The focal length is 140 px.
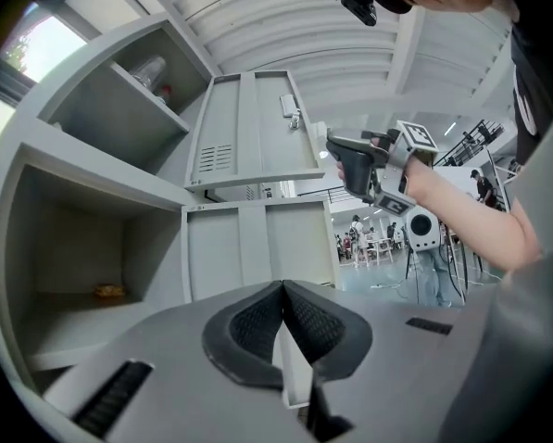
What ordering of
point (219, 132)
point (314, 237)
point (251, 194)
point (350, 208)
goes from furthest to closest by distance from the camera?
point (350, 208), point (251, 194), point (219, 132), point (314, 237)

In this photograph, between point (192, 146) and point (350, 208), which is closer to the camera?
point (192, 146)

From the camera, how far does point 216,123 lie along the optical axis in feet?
0.909

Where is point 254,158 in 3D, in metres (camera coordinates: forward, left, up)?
(0.241, 0.041, 0.115)

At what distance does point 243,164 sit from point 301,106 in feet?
0.729

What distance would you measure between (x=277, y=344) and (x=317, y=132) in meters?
5.862

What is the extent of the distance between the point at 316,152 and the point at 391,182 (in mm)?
148

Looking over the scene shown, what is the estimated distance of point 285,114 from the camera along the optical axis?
280mm

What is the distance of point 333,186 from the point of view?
19.620 ft

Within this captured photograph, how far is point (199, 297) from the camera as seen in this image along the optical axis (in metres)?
0.203

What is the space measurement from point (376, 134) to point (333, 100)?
1.661 m

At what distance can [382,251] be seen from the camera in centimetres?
412.5

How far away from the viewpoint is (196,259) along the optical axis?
215mm

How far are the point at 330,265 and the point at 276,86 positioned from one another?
494mm

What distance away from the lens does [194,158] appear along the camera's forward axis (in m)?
0.243

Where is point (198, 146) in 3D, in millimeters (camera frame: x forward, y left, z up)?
(259, 171, 162)

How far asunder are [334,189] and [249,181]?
6.515m

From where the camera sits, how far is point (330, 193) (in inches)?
237.42

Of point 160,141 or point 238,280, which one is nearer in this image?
point 238,280

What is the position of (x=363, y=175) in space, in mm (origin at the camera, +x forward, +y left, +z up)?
(220, -157, 82)

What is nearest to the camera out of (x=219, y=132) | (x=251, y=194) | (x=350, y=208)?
(x=219, y=132)

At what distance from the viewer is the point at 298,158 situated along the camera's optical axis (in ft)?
0.842

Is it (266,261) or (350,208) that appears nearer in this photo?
(266,261)
